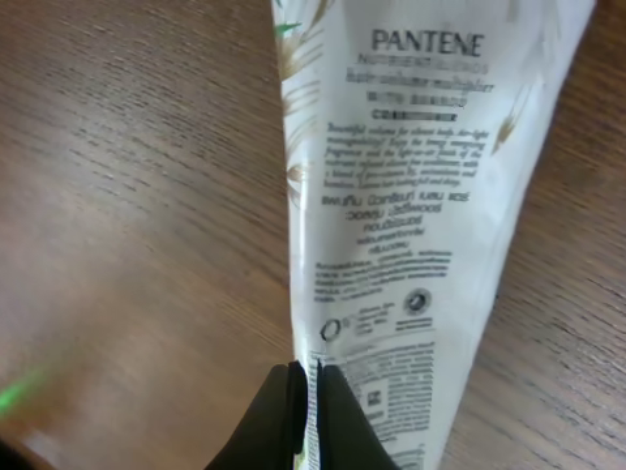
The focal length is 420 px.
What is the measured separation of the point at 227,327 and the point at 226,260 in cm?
3.4

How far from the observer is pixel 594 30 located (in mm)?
98

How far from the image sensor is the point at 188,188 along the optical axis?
161 millimetres

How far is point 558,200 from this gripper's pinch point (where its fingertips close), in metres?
0.084

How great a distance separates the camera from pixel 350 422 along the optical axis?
6.7 centimetres

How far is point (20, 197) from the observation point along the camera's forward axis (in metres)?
0.204

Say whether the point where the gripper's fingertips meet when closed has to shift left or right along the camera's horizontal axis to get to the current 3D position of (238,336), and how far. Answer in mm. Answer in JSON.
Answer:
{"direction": "left", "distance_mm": 30}

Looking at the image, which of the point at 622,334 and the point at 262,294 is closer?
the point at 622,334

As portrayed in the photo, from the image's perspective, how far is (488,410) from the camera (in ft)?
0.495

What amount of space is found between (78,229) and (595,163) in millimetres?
203

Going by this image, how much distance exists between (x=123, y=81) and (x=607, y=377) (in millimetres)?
189

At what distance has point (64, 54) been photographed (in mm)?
158

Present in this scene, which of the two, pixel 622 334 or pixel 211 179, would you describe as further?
pixel 211 179

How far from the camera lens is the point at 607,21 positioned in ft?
0.316

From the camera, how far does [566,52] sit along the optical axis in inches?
3.89

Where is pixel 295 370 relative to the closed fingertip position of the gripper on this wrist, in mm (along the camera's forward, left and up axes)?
(-7, 1, 7)

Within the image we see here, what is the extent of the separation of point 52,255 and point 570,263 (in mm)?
226

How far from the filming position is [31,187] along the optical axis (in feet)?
0.647

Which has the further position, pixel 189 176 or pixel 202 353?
pixel 202 353

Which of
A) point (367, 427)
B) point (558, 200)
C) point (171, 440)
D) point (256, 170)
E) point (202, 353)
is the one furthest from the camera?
point (171, 440)

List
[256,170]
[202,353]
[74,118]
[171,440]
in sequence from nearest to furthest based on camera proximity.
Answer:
[256,170] → [74,118] → [202,353] → [171,440]

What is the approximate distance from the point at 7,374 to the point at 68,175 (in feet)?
0.646

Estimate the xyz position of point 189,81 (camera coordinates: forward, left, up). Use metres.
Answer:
(0.142, 0.042, 0.052)

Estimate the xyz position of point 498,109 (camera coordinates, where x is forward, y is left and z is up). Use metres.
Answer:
(0.110, -0.048, 0.033)

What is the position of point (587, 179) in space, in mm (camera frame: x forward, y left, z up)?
(111, -71, 14)

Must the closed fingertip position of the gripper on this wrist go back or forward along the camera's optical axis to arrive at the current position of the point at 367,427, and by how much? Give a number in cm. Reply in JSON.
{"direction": "back", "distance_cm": 2.9}

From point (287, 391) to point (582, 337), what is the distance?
0.323 ft
